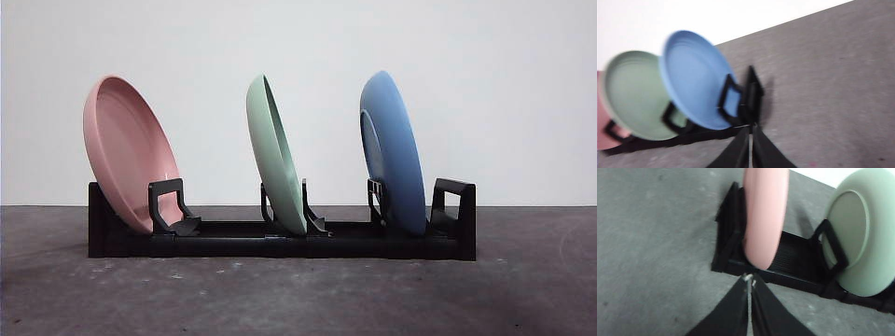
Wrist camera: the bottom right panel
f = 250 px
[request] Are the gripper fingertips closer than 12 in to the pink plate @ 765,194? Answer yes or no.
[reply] yes
